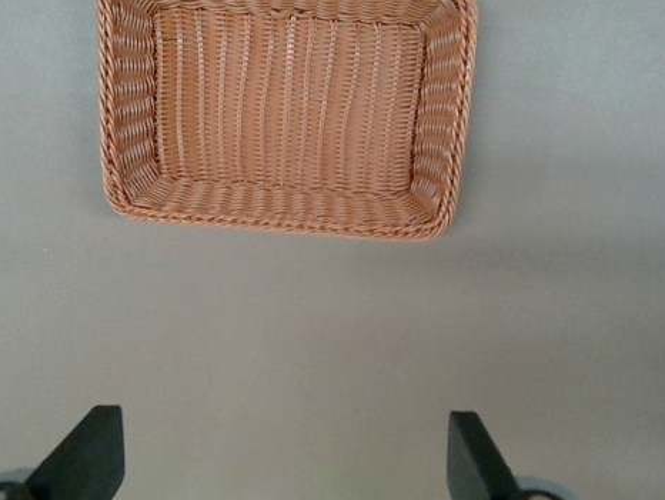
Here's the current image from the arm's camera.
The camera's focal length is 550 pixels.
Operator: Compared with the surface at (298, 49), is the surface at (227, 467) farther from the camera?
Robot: Yes.
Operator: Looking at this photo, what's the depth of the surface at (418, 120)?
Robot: The surface at (418, 120) sits about 57.2 cm away.
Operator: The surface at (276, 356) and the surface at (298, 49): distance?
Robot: Around 34.2 cm, point to point.
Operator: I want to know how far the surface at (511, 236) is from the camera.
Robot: About 61.8 cm from the camera.
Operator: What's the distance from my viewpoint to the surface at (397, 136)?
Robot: I'd estimate 57.8 cm.
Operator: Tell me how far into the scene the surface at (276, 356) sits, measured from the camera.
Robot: About 64.9 cm.
